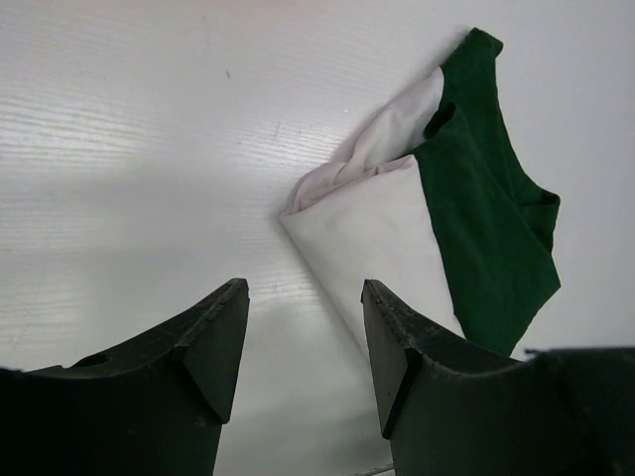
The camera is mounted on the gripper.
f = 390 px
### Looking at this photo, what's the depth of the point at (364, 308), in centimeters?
14 cm.

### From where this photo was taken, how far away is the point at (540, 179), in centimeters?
41 cm.

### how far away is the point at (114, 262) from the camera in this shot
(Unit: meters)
0.25 m.

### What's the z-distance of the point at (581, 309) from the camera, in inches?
19 in.

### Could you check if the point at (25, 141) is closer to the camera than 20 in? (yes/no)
Yes.

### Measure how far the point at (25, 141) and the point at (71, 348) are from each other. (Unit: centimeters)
13 cm.

